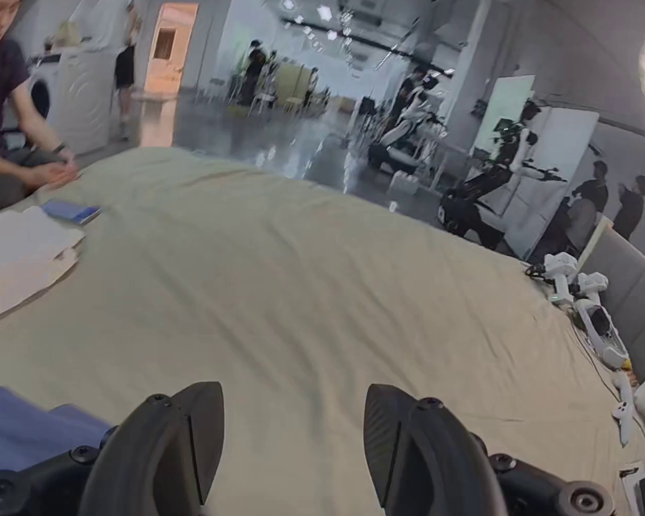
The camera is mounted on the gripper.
**For this image, determine the depth of the spot at x=331, y=78. I need it in metres. Leave out the unit.**
6.00

**Given the spot at x=201, y=95 and the spot at x=426, y=163, return the one farther from the camera.**
spot at x=201, y=95

**What is the distance between the camera and the spot at x=283, y=134? I need it in metres. Leave out the unit.**
4.32

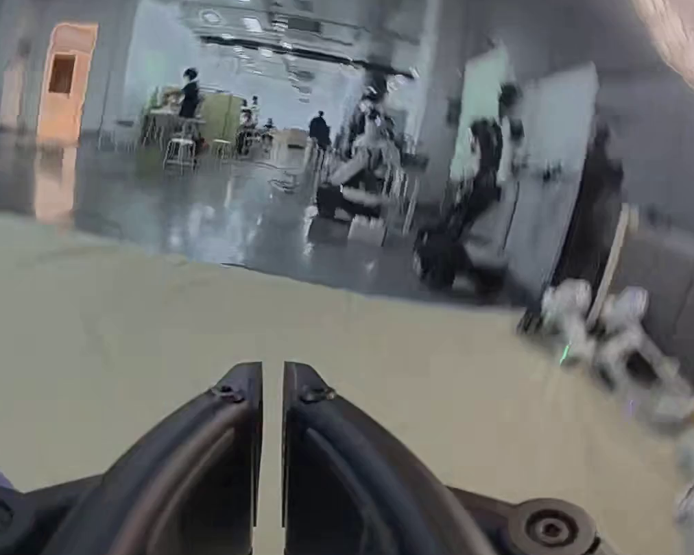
**For this image, determine the depth of the spot at x=416, y=451. I need it in metres. Leave out the unit.**
0.52

**Given the spot at x=71, y=53 and the spot at x=540, y=368, return the one farther from the camera.**
spot at x=71, y=53

**What is the distance between the camera and the spot at x=40, y=127? I need it in metres. Leave out the unit.**
5.09

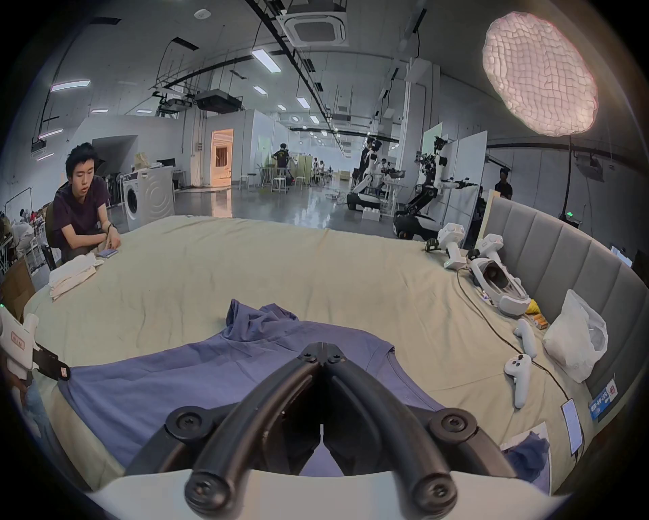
**For this image, determine the depth of the spot at x=410, y=359. I need it in metres. Leave out the unit.**
0.30

**Given the spot at x=470, y=310 and the spot at x=373, y=129, return the one farther from the camera.**
spot at x=373, y=129

**What is the distance between the camera and the spot at x=363, y=219? I need it in metres. Leave out the unit.**
3.31

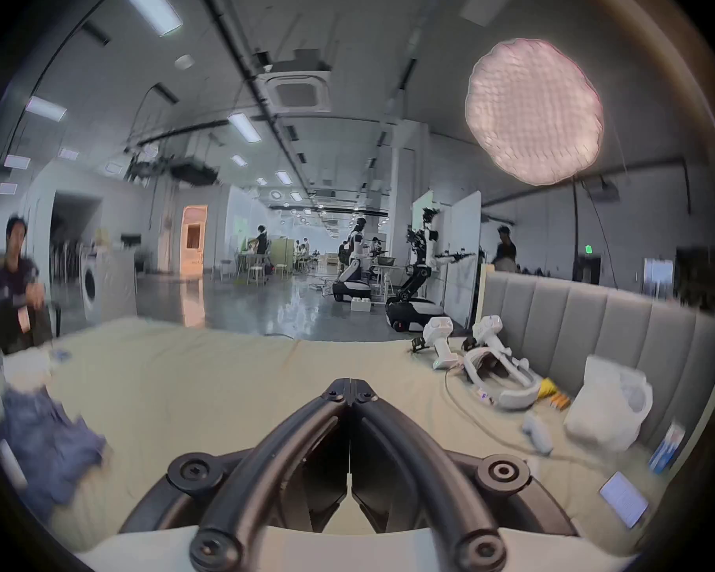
**For this image, determine the depth of the spot at x=253, y=422. I need it in metres. Leave out the unit.**
0.40

**Given the spot at x=370, y=156 and the spot at x=179, y=409, return the one farther from the camera.**
spot at x=370, y=156

**What is the distance between the camera and the spot at x=227, y=324? I need it in metres. Leave out the unit.**
2.41

